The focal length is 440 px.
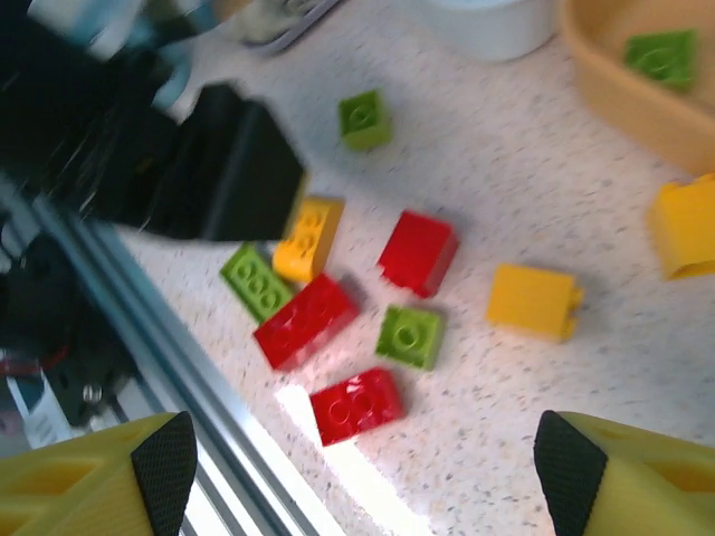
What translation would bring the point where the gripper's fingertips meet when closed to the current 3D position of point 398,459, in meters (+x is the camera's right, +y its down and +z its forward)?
(0.021, 0.074, 0.160)

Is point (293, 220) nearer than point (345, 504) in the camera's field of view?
Yes

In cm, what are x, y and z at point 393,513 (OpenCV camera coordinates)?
(2.0, 13.7, 24.6)

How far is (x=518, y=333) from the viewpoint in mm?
247

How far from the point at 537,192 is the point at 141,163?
217mm

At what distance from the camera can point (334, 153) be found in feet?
1.077

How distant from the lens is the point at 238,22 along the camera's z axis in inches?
14.33

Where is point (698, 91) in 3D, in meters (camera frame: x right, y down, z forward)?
(0.189, -0.101, 0.241)

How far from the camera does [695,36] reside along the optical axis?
228mm

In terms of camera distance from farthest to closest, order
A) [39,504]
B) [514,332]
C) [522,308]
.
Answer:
1. [514,332]
2. [522,308]
3. [39,504]

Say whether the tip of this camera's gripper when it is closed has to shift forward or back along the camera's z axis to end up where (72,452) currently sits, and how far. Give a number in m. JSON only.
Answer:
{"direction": "back", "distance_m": 0.022}

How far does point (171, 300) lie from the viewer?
350mm

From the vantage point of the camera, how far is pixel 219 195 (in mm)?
157

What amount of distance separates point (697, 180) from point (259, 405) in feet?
0.923

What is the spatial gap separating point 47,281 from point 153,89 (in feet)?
0.989

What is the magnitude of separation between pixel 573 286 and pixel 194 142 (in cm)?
18.3

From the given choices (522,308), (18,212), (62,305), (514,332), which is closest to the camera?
(522,308)

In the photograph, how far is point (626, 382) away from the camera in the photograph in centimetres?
22.2

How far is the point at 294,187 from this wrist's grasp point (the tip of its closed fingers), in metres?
0.119

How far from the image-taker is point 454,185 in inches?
11.25

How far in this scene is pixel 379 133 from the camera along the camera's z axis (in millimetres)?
300

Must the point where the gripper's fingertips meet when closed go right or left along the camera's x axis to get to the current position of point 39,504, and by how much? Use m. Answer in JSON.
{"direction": "left", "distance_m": 0.044}

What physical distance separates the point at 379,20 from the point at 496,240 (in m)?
0.211

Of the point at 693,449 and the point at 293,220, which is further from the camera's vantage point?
the point at 293,220

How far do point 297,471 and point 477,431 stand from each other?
4.53 inches

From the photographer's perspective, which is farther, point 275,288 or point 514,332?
point 275,288

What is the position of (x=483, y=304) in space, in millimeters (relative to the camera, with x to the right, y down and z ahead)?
(73, 19, 259)
